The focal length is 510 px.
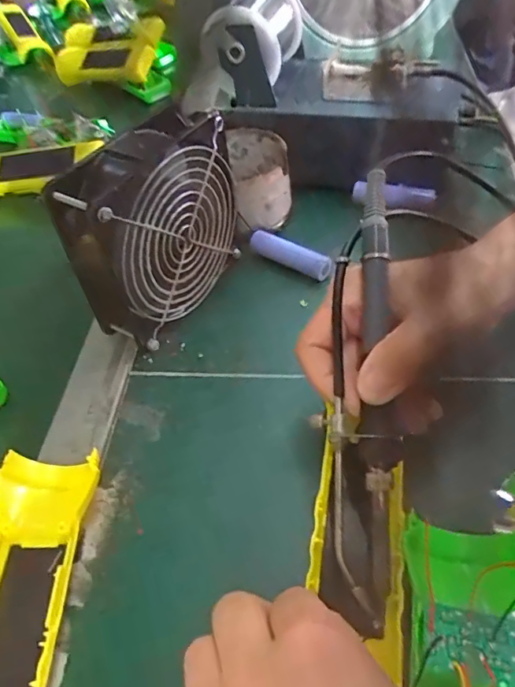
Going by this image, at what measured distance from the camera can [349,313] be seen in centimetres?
26.1

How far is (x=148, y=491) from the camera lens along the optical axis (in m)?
0.28

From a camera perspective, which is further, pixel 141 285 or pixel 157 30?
pixel 157 30

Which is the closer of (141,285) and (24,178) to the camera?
(141,285)

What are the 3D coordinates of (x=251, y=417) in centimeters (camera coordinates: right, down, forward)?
(-0.4, 4.5, 30.8)

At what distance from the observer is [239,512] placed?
0.899 feet

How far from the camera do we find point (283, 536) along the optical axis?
263 mm

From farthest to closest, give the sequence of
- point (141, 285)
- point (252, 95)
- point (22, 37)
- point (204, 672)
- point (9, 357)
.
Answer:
1. point (22, 37)
2. point (9, 357)
3. point (252, 95)
4. point (141, 285)
5. point (204, 672)

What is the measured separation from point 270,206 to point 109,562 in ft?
0.91

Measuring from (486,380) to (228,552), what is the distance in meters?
0.18

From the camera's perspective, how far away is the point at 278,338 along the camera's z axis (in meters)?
0.35

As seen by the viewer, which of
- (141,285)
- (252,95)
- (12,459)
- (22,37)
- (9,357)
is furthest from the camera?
(22,37)

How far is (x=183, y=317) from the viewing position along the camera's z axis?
13.97 inches

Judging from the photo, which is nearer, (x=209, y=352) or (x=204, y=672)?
(x=204, y=672)

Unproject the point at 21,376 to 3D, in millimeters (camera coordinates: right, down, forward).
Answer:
(-308, 44, 661)

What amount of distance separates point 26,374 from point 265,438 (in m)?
0.48

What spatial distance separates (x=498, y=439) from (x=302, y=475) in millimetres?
128

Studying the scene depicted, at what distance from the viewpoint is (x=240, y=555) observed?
260 millimetres

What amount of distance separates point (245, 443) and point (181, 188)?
15.7 cm

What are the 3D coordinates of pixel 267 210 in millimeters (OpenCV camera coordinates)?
(8, -105, 402)

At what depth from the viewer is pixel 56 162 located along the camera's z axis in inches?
18.72

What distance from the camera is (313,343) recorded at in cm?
25.7

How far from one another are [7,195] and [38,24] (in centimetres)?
52.5
